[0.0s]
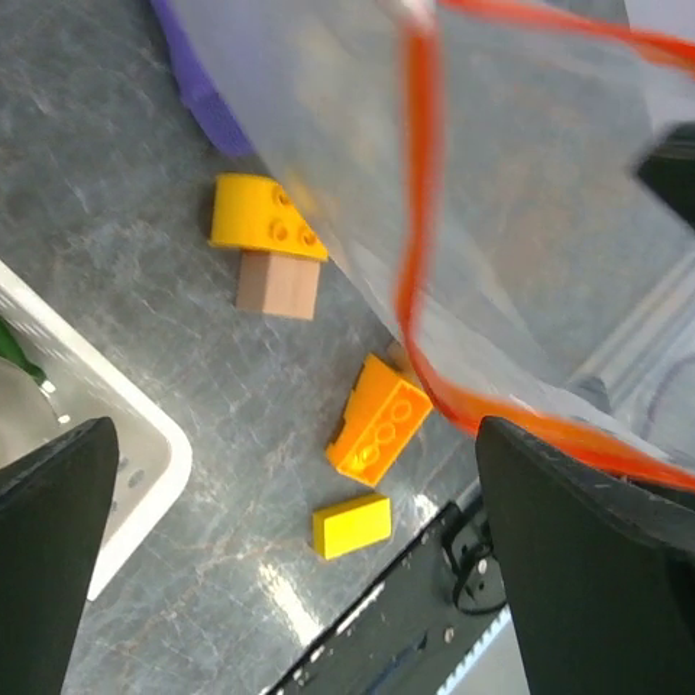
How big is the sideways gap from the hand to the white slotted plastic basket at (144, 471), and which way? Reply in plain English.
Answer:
The lateral shift required before the jaws line up with the white slotted plastic basket at (144, 471) is 5.8cm to the left.
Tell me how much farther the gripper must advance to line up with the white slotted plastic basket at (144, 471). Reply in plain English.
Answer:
The remaining forward travel before the fingers are even with the white slotted plastic basket at (144, 471) is 3.4cm.
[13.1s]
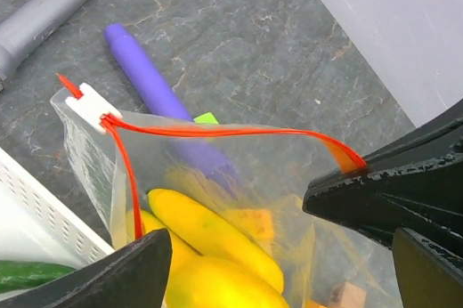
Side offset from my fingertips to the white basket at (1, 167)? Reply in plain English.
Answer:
The TCP must translate sideways to align with the white basket at (1, 167), by 21.6cm to the left.
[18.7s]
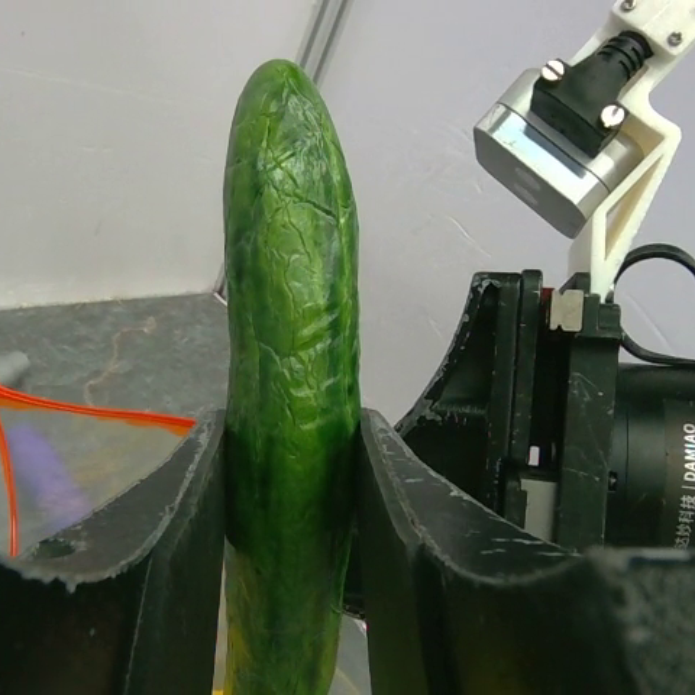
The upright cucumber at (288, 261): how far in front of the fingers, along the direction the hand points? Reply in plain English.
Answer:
The along-axis distance from the fingertips to the upright cucumber at (288, 261) works out to 0.9cm.
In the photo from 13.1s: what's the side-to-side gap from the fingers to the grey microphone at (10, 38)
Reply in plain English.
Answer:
With respect to the gripper tips, the lateral displacement of the grey microphone at (10, 38) is 25.4cm to the left.
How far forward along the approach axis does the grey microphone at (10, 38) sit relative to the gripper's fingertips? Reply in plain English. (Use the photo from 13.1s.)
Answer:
The remaining forward travel before the fingers are even with the grey microphone at (10, 38) is 25.6cm.
